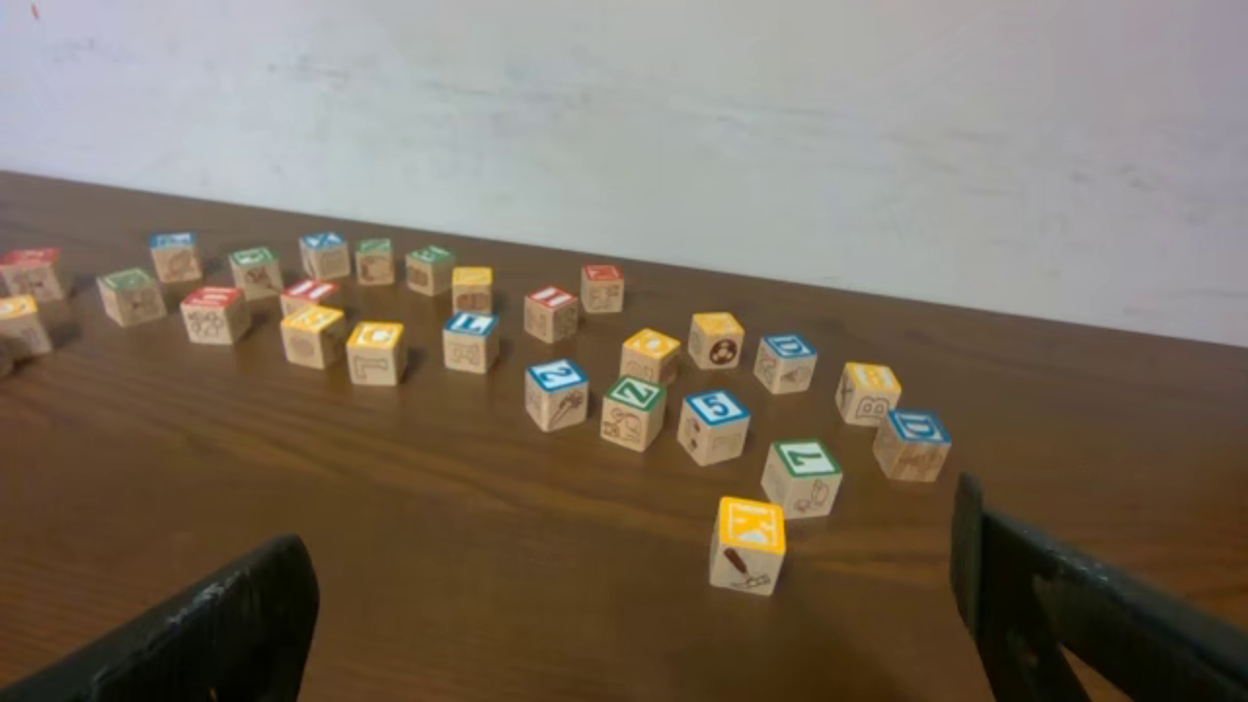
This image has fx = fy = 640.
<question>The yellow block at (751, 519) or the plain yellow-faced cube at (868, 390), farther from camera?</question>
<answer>The plain yellow-faced cube</answer>
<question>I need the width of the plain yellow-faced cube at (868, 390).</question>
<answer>3.9 centimetres</answer>
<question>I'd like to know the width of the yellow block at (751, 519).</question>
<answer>3.0 centimetres</answer>
